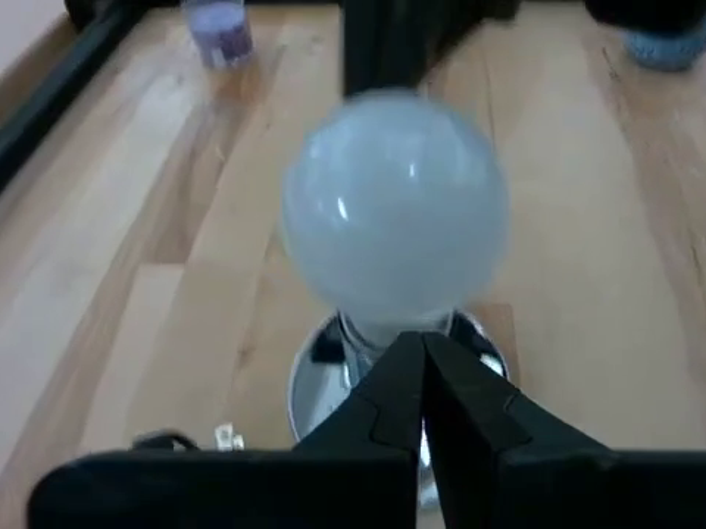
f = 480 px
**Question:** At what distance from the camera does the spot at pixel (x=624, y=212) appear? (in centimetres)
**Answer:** 27.6 cm.

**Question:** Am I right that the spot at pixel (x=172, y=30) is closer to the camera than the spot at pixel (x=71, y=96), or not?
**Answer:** No.

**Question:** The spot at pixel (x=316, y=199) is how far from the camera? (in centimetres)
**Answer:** 11.3 cm.

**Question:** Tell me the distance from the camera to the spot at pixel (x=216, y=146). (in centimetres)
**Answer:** 34.6 cm.

